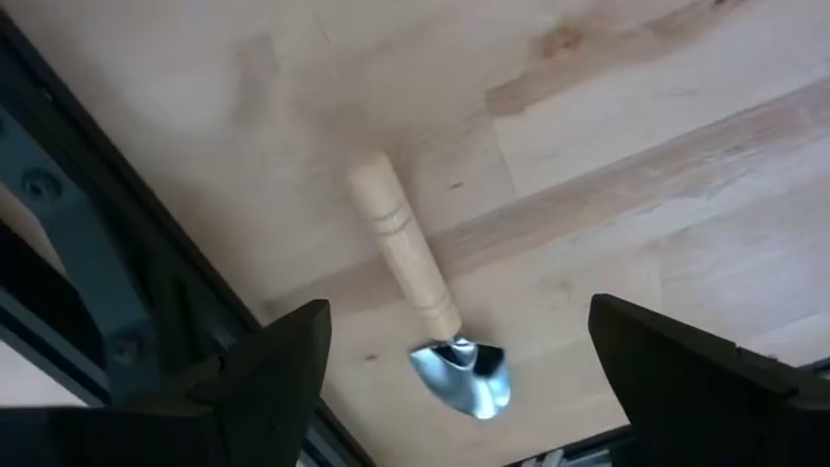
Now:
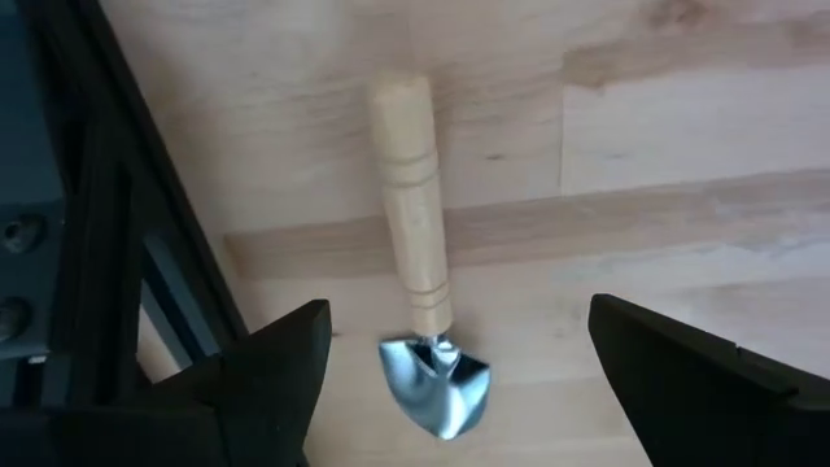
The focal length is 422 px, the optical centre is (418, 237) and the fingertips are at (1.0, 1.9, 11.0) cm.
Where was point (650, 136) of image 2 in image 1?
[574, 135]
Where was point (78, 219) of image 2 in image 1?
[159, 328]
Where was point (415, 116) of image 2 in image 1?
[382, 184]
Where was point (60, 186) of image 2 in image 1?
[142, 309]
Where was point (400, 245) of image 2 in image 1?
[400, 276]
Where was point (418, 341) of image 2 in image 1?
[438, 345]
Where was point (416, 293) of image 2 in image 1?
[425, 308]
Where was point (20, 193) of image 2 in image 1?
[114, 318]
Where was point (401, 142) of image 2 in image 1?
[377, 204]
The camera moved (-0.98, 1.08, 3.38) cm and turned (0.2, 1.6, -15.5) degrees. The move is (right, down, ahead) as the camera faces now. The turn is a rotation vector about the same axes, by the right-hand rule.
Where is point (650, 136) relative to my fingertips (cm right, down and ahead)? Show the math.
In image 1: (574, 135)
Lens distortion: small
Corrected for the turn = (574, 135) rotated by (-0.2, -1.6, 15.5) degrees = (582, 181)
Parallax in x = 582 − 650 = -68 px
Pixels from centre = 582 − 418 = 164 px
Depth = (focal length × move right − pixels from centre × move ahead) / parallax = (422 × (-0.98) − 164 × 3.38) / (-68) = (-413.56 − 554.32) / (-68) = -967.88 / (-68) = 14.2 cm
Right of the camera = (x − centre x) × depth / focal length = (650 − 418) × 14.2 / 422 = 7.8 cm
Down from the camera = (y − centre y) × depth / focal length = (136 − 237) × 14.2 / 422 = -3.4 cm
From the fingertips = (right, down, depth) − fingertips = (7.8, -3.4, 14.2) − (1.0, 1.9, 11.0) = (6.8, -5.3, 3.2) cm
Between the fingers? no
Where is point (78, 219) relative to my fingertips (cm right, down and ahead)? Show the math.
In image 1: (159, 328)
Lens distortion: small
Corrected for the turn = (159, 328) rotated by (-0.2, -1.6, 15.5) degrees = (127, 256)
Parallax in x = 127 − 78 = 49 px
Pixels from centre = 127 − 418 = -291 px
Depth = (focal length × move right − pixels from centre × move ahead) / parallax = (422 × (-0.98) − (-291) × 3.38) / 49 = (-413.56 − (-983.58)) / 49 = 570.02 / 49 = 11.6 cm
Right of the camera ≈ -9.5 cm
Down from the camera ≈ -0.5 cm
From the fingertips = (right, down, depth) − fingertips = (-9.5, -0.5, 11.6) − (1.0, 1.9, 11.0) = (-10.5, -2.4, 0.6) cm
Between the fingers? no
